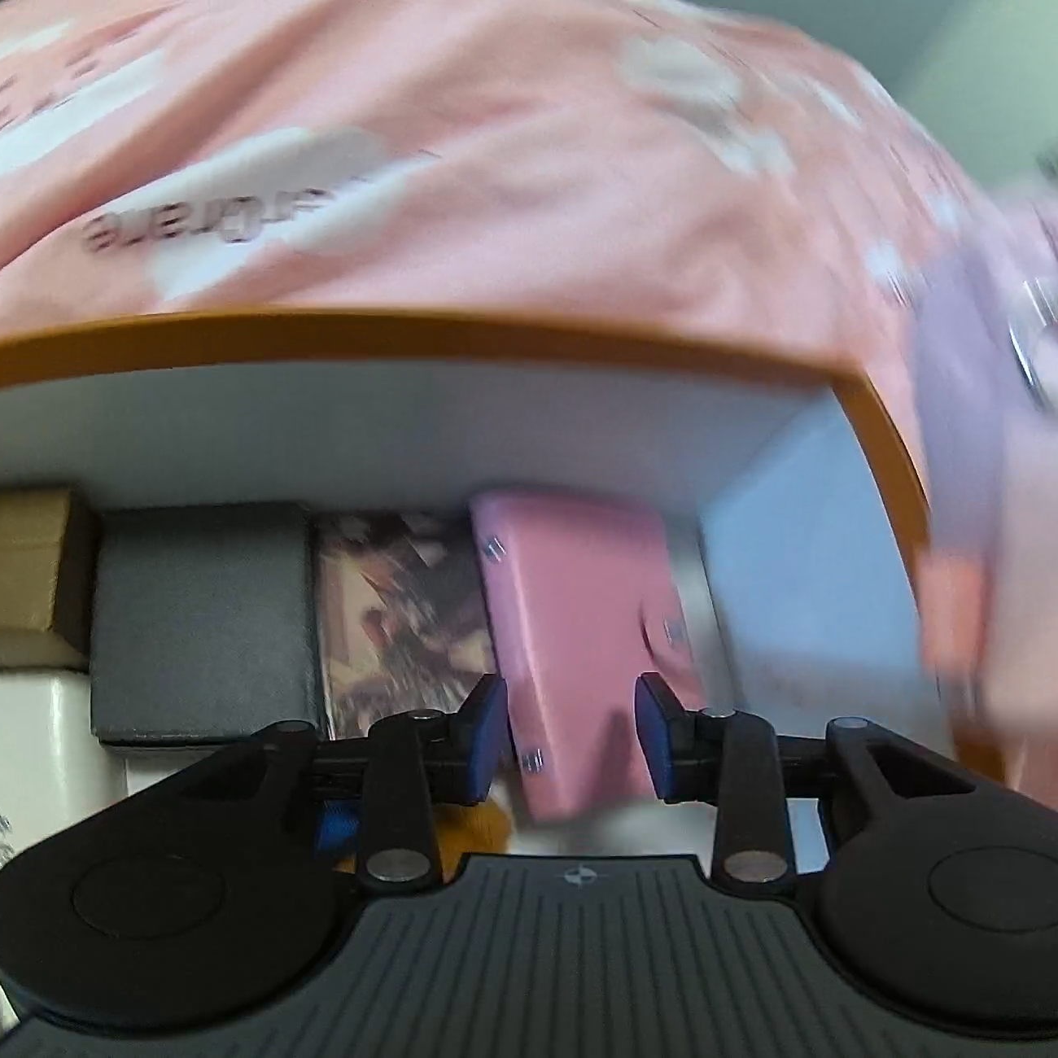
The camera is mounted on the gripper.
- Okay, and how long is the pink pouch at column 583, row 604 in cm? Reply in plain English.
- Best guess, 10.6 cm.
- How much distance separates the camera from the pink pouch at column 583, row 604 in cm? Reply in plain English.
- Approximately 20.7 cm.
